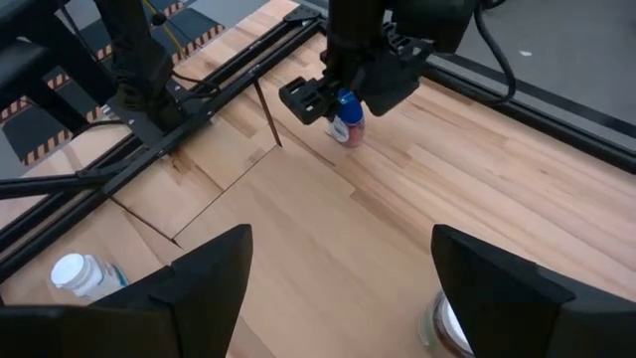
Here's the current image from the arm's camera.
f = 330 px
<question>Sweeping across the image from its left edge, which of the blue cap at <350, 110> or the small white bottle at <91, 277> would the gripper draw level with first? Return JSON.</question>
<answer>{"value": "the small white bottle"}</answer>
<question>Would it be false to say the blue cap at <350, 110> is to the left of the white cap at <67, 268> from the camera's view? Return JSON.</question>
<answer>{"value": "yes"}</answer>
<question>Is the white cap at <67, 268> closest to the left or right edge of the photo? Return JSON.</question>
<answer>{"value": "left"}</answer>
